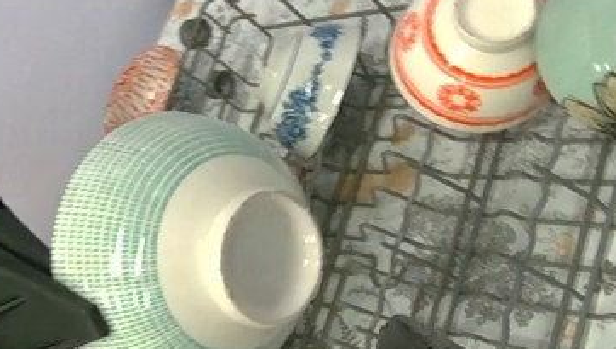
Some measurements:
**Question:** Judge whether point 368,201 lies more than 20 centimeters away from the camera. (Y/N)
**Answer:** Y

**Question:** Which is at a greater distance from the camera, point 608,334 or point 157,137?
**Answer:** Point 608,334

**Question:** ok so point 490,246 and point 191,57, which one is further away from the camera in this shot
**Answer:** Point 191,57

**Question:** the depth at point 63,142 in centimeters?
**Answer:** Approx. 89 centimeters

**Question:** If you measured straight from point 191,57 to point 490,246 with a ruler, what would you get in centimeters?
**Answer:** Approx. 39 centimeters

